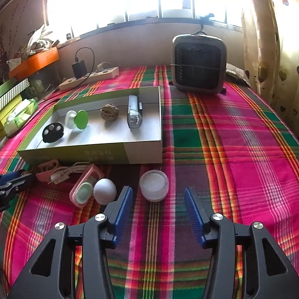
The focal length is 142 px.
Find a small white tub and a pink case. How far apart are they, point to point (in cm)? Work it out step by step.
Small white tub: at (154, 185), depth ~ 12.6 cm
Pink case: at (85, 185), depth ~ 12.1 cm
Gap in the image plane ~ 6.6 cm
Depth gap = 12.6 - 12.1 = 0.5 cm
Total distance = sqrt(gap in the image plane**2 + depth gap**2) = sqrt(6.6**2 + 0.5**2) = 6.6 cm
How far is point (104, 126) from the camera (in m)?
0.22
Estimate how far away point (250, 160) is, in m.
0.15
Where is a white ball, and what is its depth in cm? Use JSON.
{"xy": [104, 191], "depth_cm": 11.9}
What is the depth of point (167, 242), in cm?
10.4
